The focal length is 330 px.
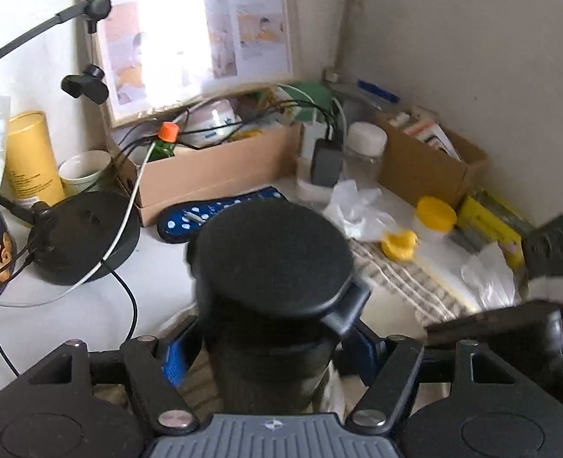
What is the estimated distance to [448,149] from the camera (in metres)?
0.506

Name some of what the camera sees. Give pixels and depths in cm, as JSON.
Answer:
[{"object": "worktop", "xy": [161, 266], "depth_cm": 37.9}, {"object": "black lidded container", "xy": [273, 275], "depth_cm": 9.5}]

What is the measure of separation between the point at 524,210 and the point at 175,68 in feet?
2.102

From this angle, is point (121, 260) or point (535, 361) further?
point (121, 260)

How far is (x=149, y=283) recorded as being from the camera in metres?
0.356

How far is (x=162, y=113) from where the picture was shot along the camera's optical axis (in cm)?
46.7

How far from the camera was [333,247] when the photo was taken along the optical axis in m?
0.107

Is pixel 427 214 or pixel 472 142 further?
pixel 472 142

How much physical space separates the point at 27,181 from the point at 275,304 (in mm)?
439

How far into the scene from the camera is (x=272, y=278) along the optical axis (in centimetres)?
9.4

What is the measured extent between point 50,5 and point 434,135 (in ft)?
2.097

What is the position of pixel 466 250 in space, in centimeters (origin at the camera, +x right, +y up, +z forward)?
(29.7, -3.1, 47.0)

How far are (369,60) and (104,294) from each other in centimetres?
66.3

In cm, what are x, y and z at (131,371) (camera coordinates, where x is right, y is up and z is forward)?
(-3.9, -3.7, 7.4)

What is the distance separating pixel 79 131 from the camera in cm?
45.0

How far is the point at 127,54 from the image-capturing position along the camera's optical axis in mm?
400

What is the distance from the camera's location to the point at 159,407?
2.38 inches

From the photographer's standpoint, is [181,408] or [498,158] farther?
[498,158]
